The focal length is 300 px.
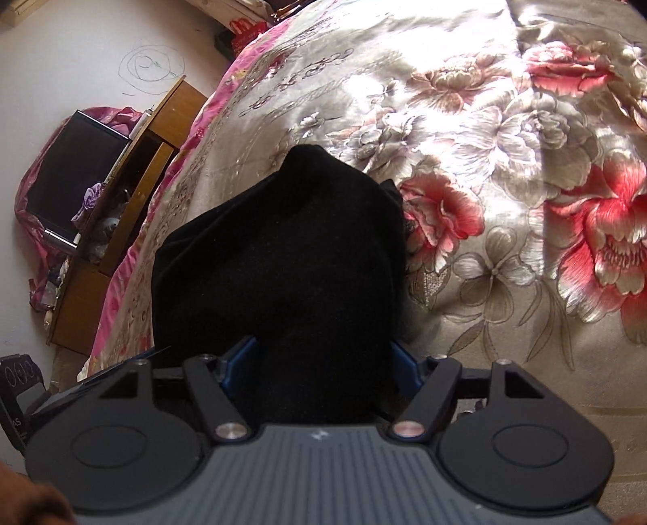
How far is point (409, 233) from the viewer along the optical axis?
17.1 centimetres

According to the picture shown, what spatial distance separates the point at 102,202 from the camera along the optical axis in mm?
1011

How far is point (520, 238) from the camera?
13.1cm

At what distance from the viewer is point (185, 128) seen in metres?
1.208

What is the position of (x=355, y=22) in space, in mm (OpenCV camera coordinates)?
(67, -456, 410)

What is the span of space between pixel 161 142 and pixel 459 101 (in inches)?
52.56

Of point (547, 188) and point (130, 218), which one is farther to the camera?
point (130, 218)

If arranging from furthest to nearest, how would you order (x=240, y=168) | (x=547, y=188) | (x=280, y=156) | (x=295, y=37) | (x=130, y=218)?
1. (x=130, y=218)
2. (x=295, y=37)
3. (x=240, y=168)
4. (x=280, y=156)
5. (x=547, y=188)

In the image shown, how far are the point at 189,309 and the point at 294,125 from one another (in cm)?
25.1

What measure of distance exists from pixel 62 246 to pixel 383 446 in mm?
1465

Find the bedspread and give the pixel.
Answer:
(505, 161)

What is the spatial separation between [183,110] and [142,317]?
3.826 ft

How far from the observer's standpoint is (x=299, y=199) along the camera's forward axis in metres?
0.169

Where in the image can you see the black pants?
(282,250)

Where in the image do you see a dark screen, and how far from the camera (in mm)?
(77, 173), 1097 mm

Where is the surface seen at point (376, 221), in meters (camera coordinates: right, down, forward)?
(0.029, -0.025, 0.148)

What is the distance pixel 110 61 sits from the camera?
1218 mm

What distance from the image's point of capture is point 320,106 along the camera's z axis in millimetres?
320

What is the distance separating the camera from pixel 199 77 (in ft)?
5.727

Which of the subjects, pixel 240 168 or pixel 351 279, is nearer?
pixel 351 279
